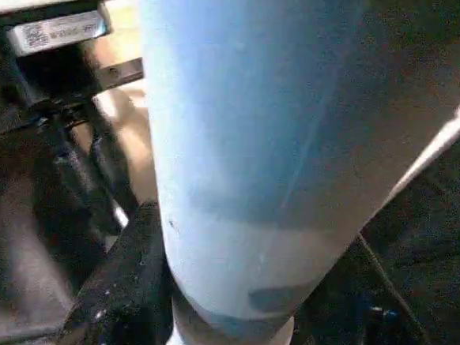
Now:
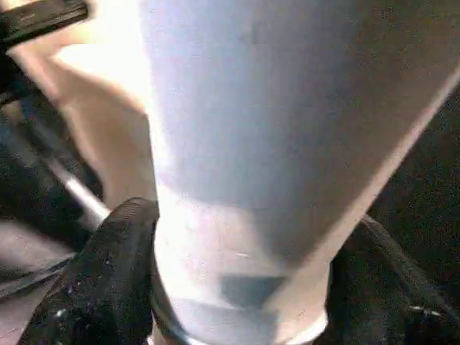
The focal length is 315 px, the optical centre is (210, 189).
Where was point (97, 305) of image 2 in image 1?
on the gripper
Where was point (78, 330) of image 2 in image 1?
on the gripper
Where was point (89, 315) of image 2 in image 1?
on the gripper
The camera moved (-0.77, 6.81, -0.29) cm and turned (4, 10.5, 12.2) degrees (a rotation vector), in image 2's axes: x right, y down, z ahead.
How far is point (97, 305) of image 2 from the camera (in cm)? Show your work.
In image 1: it moves with the camera, so can't triangulate
Depth ≈ 6.0 cm
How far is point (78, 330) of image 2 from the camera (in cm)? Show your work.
In image 1: it moves with the camera, so can't triangulate
Depth ≈ 5.8 cm
